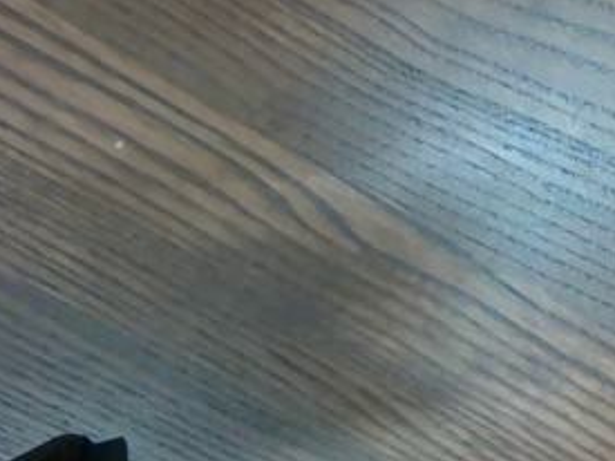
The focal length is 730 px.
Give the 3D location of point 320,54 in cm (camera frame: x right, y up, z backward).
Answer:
(0.5, 5.2, -21.9)

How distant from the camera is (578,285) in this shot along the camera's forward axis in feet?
0.74

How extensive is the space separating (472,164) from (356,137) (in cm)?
3.7

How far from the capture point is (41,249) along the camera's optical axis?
228 mm

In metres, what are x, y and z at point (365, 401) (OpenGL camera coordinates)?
(0.019, -0.054, -0.231)

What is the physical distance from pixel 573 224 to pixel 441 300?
0.05 meters

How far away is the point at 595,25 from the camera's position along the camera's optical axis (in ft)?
0.70

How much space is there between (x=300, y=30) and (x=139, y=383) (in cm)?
11.5

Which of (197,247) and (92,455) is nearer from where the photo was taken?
(92,455)

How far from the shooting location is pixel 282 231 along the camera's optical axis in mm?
225

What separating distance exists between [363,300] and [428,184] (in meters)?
0.04

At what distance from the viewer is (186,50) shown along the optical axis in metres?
0.22

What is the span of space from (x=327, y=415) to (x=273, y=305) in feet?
0.13

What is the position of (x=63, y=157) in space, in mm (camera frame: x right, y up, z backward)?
(-67, 21, -224)

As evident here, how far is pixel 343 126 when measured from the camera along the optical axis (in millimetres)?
221

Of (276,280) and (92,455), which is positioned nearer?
(92,455)

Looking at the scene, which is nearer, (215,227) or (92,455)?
(92,455)

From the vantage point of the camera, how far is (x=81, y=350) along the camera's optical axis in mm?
231

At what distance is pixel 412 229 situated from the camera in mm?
224

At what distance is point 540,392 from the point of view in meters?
0.23

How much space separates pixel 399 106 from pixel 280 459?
116 millimetres
